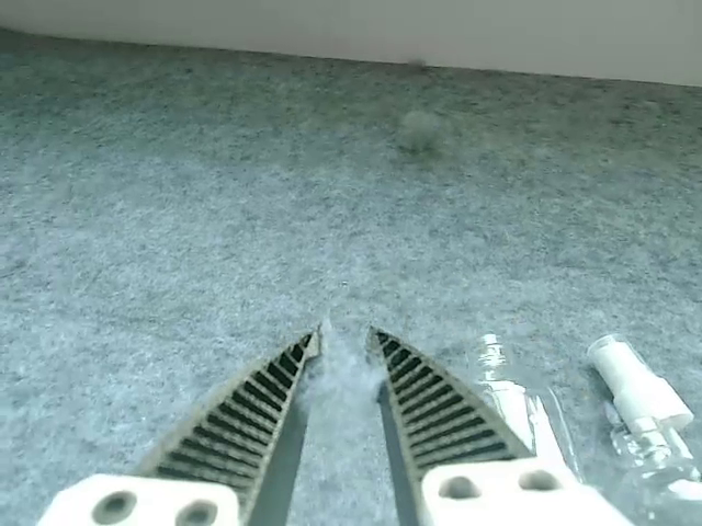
> Distance, the point at (669, 82) to the point at (67, 113)? (in cm) Format: JSON
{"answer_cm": 47.4}
> Which is more close to camera, the point at (485, 223) or the point at (67, 113)? Format: JSON
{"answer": "point at (485, 223)"}
> Tell me the distance between the point at (305, 152) and the point at (485, 223). (in cm) Format: JSON
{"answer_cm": 13.0}
> Which of the two, the point at (669, 82) or the point at (305, 152), is further from the camera? Format: JSON
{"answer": "point at (669, 82)"}
> is the point at (144, 493) nearer to camera compared to the point at (272, 343)
Format: JSON
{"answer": true}
> From where this photo was taken, how far away is the point at (106, 395)? (in cm) Format: JSON
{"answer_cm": 21.5}
> how far between the point at (106, 395) and the point at (144, 493)
(in cm) Format: JSON
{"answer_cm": 16.3}
